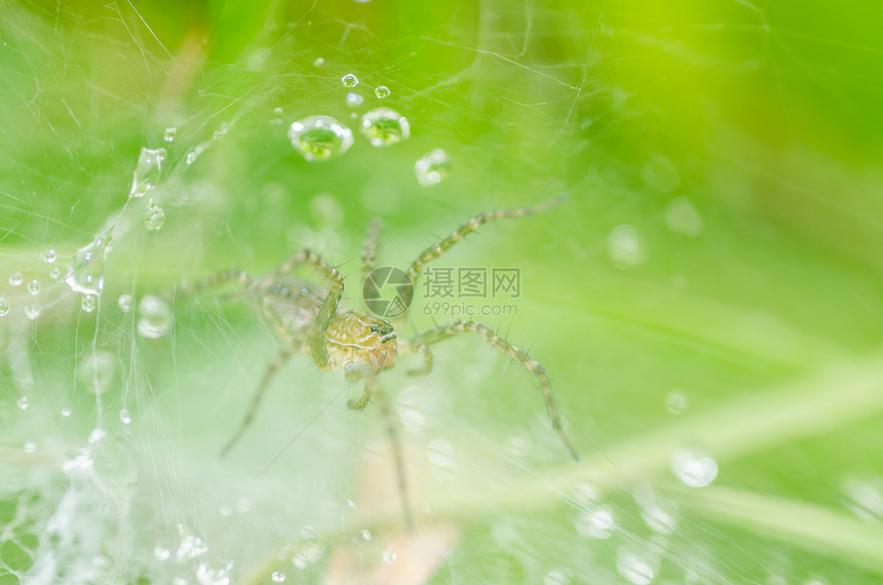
will need to grip the spider located at [360, 332], how wide is it
(Unit: mm)
Answer:
20 millimetres.
Tell me the distance between the camera and the spider located at [360, 332]. (Unit: mm)
Answer:
50 millimetres.
What's the z-distance of the water droplet located at [319, 138] from the camera in mm?
Answer:
45 millimetres.
